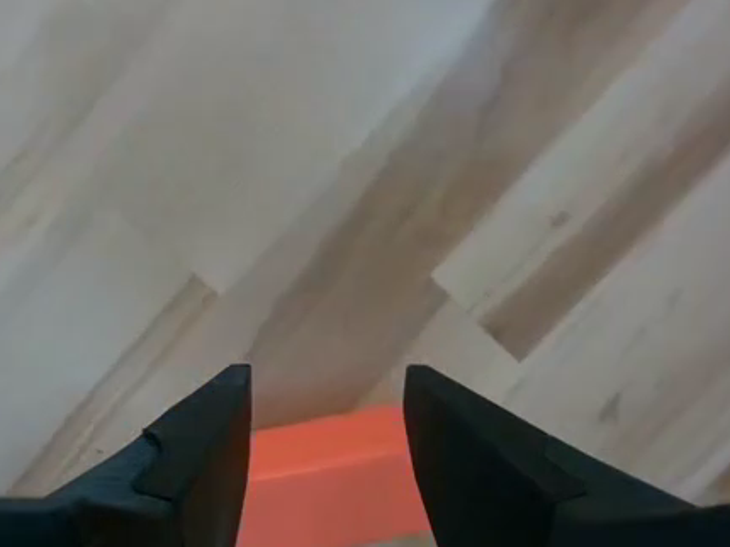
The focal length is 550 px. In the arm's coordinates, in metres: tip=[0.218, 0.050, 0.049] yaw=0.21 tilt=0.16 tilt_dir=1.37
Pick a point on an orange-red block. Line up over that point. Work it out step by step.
Orange-red block: at (326, 486)
Where the gripper would land: (306, 316)
Gap right in the image ≈ 0.005 m
Gap up in the image ≈ -0.046 m
Image right, in the arm's axes = (cos(yaw), sin(yaw)) = (cos(0.21), sin(0.21)) = (0.978, 0.208)
Image up, in the arm's axes = (-sin(yaw), cos(yaw)) = (-0.208, 0.978)
Move = gap right × image right + gap up × image up = 0.005 × (0.978, 0.208) + (-0.046) × (-0.208, 0.978) = (0.014, -0.044) m
New position = tip + move = (0.218, 0.050) + (0.014, -0.044) = (0.232, 0.006) m
Length of the move = √(0.014² + (-0.044)²) = 0.046 m
Lined up already (within 0.02 m)? 0.046 ≥ 0.02, so no
